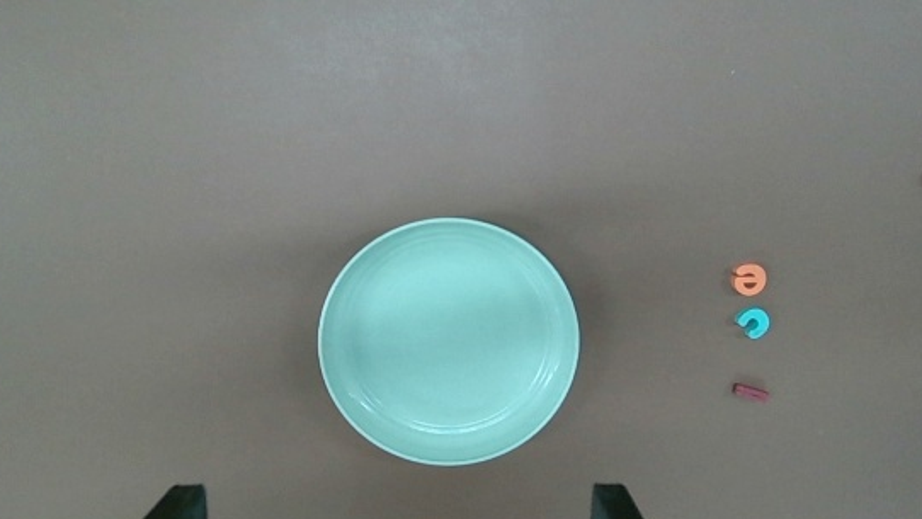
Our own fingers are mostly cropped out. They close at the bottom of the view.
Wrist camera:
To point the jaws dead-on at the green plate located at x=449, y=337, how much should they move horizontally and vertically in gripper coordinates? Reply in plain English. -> The sideways and vertical offset from the gripper's axis to the green plate located at x=449, y=337 is 1.6 centimetres right and 3.7 centimetres down.
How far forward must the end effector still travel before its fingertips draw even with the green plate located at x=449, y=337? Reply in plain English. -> Moving straight along its axis, the tool tip reaches the level of the green plate located at x=449, y=337 after 35.4 centimetres.
